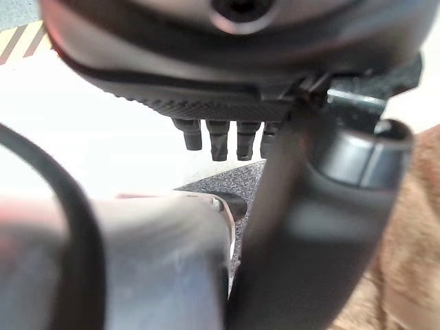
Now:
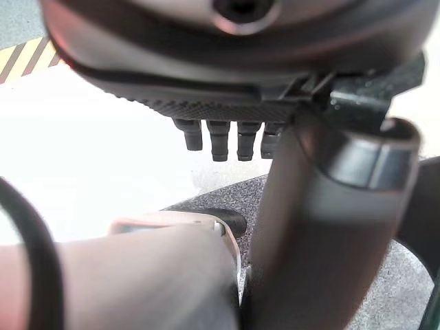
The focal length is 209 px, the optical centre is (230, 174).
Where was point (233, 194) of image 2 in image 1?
[234, 178]
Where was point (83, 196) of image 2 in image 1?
[86, 179]
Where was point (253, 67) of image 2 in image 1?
on the gripper
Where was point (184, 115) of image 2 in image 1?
on the gripper
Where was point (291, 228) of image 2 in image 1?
on the gripper
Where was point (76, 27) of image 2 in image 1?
on the gripper
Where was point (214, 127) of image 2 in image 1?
on the gripper
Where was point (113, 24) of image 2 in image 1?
on the gripper
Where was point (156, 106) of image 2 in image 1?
on the gripper
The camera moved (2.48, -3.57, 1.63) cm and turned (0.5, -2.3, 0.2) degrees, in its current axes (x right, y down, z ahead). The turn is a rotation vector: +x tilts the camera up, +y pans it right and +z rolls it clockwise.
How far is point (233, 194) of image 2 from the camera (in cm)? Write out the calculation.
In image 1: (234, 178)
Lens distortion: small
With the camera's turn undone = (234, 178) rotated by (-0.5, 2.3, -0.2) degrees = (242, 180)
Parallax in y = 180 - 194 = -14 px
Pixels from centre = 180 - 174 = 6 px
Depth = (focal length * move down - pixels from centre * move ahead) / parallax = (209 * (-3.57) - 6 * 1.63) / (-14) = (-746.13 - 9.78) / (-14) = -755.91 / (-14) = 54.0 cm
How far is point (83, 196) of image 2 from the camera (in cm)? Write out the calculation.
In image 1: (86, 179)
Lens distortion: small
With the camera's turn undone = (86, 179) rotated by (-0.5, 2.3, -0.2) degrees = (98, 181)
Parallax in x = 98 - 83 = 15 px
Pixels from centre = 98 - 230 = -132 px
Depth = (focal length * move right - pixels from centre * move ahead) / parallax = (209 * 2.48 - (-132) * 1.63) / 15 = (518.32 - (-215.16)) / 15 = 733.48 / 15 = 48.9 cm
